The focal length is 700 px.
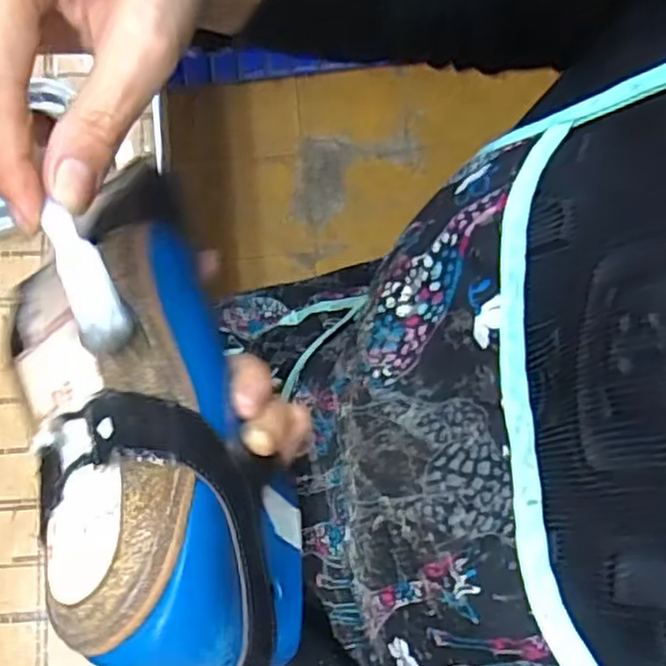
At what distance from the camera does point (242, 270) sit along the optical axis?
132.8cm

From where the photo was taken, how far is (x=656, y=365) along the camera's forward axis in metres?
0.174

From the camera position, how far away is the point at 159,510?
200 mm

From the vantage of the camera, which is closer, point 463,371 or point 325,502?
point 463,371

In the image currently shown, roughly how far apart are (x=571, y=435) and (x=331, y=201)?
48.53 inches

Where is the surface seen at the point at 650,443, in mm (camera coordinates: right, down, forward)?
(74, 28, 174)

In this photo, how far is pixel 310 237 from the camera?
136.5 centimetres

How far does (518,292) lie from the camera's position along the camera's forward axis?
0.735 feet

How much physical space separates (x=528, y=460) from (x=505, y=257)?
64 millimetres

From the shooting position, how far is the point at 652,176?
0.202 metres

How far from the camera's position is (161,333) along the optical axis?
0.254 metres

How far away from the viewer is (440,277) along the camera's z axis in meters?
0.253

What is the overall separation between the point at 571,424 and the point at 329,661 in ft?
0.569

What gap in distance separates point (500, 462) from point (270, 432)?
91 mm

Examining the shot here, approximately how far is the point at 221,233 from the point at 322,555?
1.057 meters

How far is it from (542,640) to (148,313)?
16.8 centimetres

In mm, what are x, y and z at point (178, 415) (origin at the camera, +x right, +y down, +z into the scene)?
(-54, 30, 236)

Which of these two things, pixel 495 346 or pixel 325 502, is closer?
pixel 495 346

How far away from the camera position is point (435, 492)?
222 mm

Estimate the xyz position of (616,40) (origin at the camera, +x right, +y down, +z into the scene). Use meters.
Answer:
(0.091, -0.092, 0.261)
